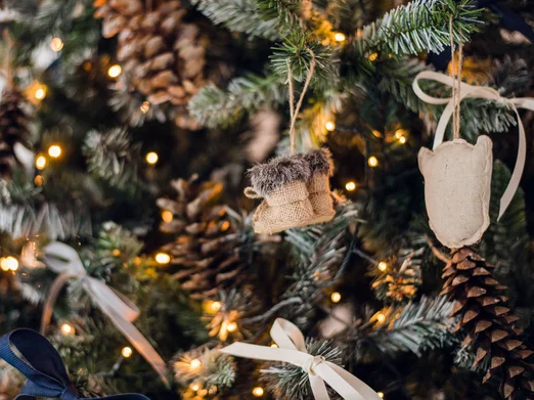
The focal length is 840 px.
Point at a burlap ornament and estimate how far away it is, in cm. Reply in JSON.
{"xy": [457, 189], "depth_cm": 61.1}
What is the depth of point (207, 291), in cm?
75.3
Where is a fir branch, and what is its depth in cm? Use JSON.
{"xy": [420, 27], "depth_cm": 62.1}
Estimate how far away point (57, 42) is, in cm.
86.3
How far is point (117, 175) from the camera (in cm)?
81.2
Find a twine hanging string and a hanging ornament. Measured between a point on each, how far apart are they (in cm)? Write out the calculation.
Twine hanging string: pixel (455, 79), depth ≈ 65.9 cm
Hanging ornament: pixel (292, 182), depth ≈ 62.9 cm
Offset across the image ≈ 15.4 cm
Depth offset = 65.9 − 62.9 = 3.0 cm
Straight-line distance = √(offset across the image² + depth offset²) = √(15.4² + 3.0²) = 15.7 cm
